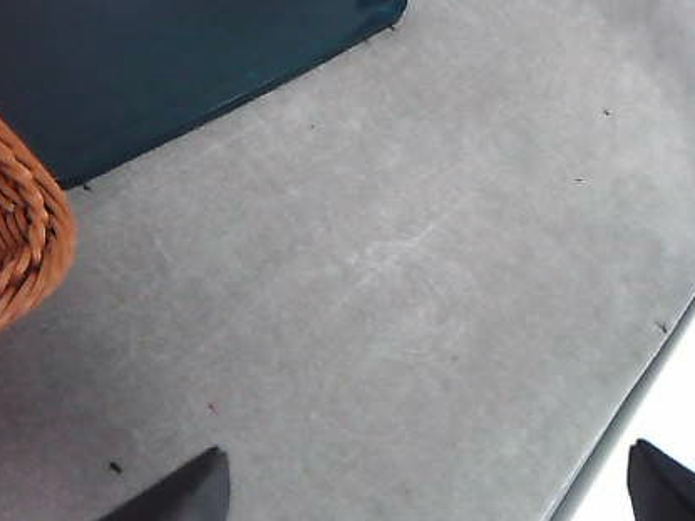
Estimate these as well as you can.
Taking depth into account, the spot at x=282, y=185 and the spot at x=622, y=433 are 0.23m apart.
The distance from the camera to the spot at x=540, y=270 is 0.43m.
The direct distance between the spot at x=540, y=270 and the spot at x=556, y=201 works out to 0.06m.
From the lens, the spot at x=230, y=243 is about 0.36m away.
As the crow flies, the spot at x=230, y=243 to the spot at x=303, y=471 is 0.11m.
Of the spot at x=303, y=471 and the spot at x=282, y=185, the camera is farther from the spot at x=282, y=185.
The photo places the spot at x=556, y=201 at a depth of 0.46m.
